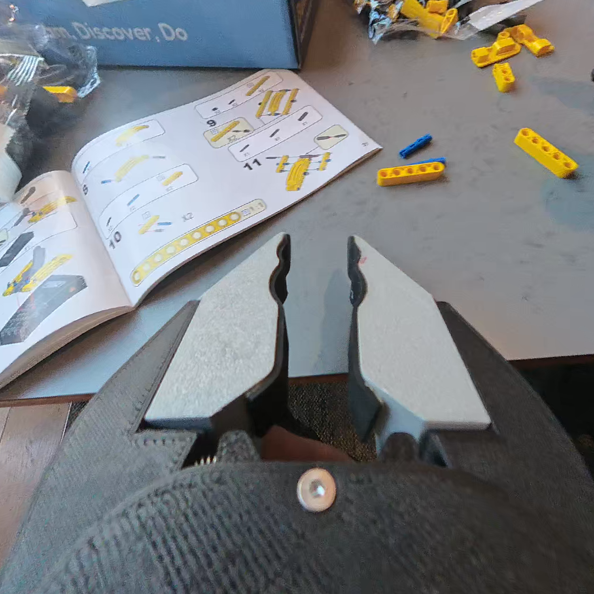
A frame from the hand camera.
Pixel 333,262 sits 0.180 m from the camera.
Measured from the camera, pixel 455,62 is 0.219 m away.
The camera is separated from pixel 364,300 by 0.094 m.
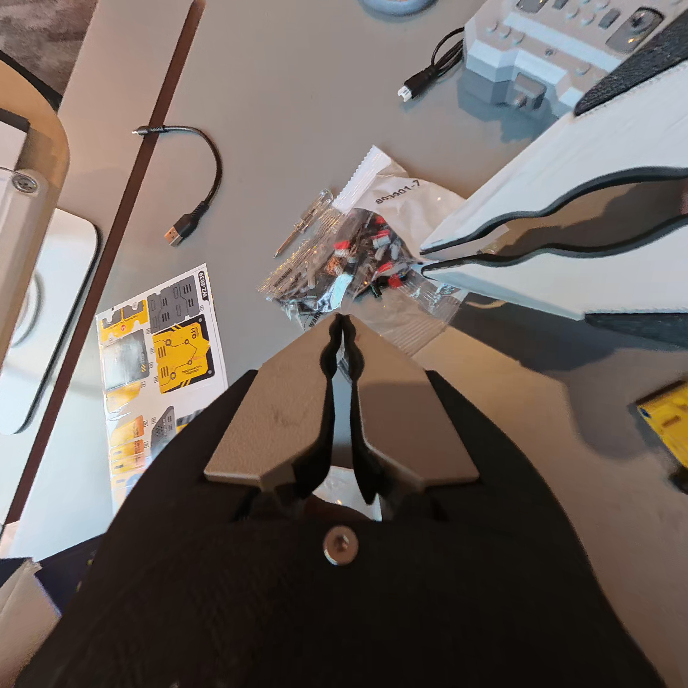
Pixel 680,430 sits 0.125 m from the camera.
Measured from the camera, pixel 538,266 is 0.099 m away.
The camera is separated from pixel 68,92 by 0.328 m.
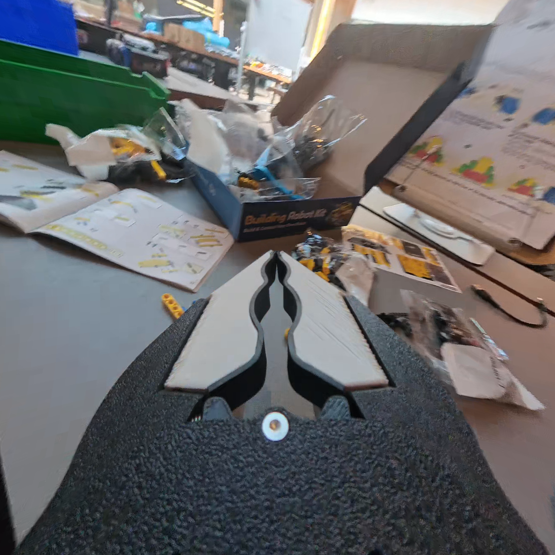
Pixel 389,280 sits 0.337 m from the camera.
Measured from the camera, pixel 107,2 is 2.035 m away.
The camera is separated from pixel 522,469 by 0.184 m.
